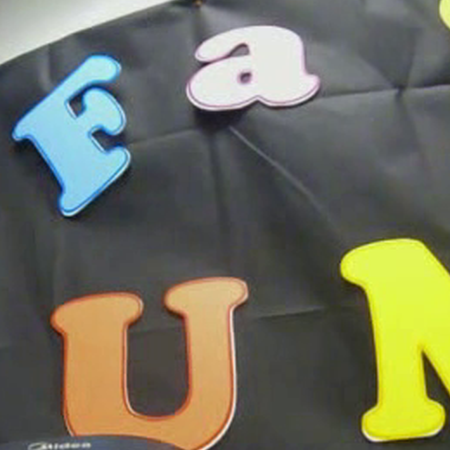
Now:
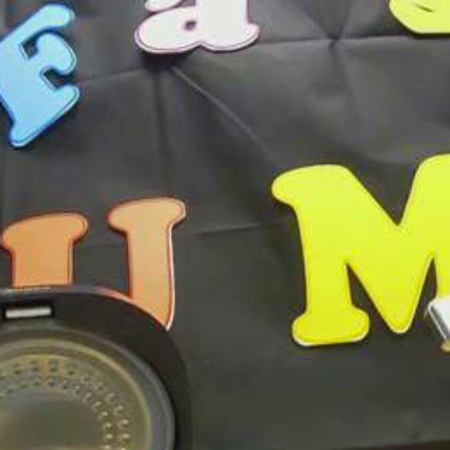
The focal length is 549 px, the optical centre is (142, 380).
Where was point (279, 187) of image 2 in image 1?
[348, 265]
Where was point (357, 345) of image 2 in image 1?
[431, 439]
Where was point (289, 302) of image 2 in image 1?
[360, 393]
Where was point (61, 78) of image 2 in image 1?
[111, 139]
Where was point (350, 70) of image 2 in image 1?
[419, 124]
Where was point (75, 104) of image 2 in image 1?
[127, 169]
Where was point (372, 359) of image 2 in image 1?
out of view
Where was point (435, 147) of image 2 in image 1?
out of view
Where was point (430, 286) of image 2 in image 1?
out of view
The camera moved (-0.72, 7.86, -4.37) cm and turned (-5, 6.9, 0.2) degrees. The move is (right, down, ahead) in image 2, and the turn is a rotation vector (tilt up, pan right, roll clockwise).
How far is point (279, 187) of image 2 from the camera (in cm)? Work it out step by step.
Match in image 1: (348, 265)
Lens distortion: too large to triangulate
Depth by eye ≈ 71.9 cm
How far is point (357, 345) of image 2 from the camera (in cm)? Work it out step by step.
Match in image 1: (431, 439)
Lens distortion: too large to triangulate
Depth by eye ≈ 69.4 cm
